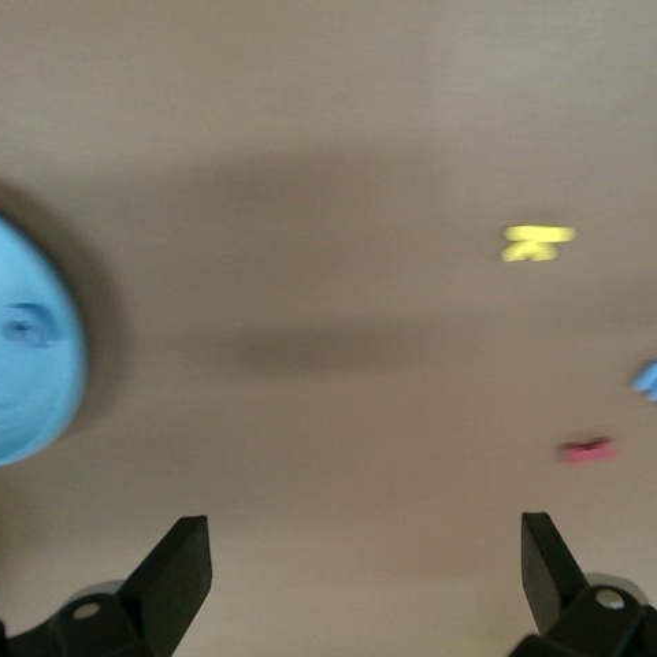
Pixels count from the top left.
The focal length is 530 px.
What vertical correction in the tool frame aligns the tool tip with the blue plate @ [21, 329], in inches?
1.6 in up
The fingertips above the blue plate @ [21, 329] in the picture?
no
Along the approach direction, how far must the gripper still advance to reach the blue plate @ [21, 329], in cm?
18.7 cm
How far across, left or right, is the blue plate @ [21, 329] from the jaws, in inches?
9.2 in to the left
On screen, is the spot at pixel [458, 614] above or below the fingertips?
below
